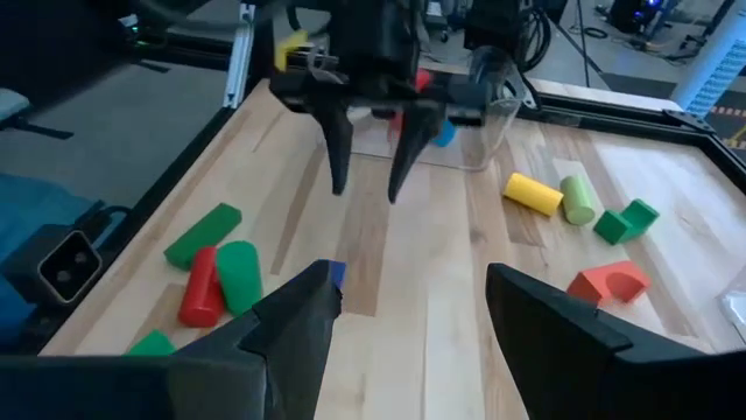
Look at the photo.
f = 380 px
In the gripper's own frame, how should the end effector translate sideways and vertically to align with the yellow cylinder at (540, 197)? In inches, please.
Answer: It's 7 in right and 3 in down in the gripper's frame.
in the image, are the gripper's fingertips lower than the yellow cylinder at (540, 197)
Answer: Yes.
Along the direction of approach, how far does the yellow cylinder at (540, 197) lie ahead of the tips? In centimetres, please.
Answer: Around 31 cm to go.
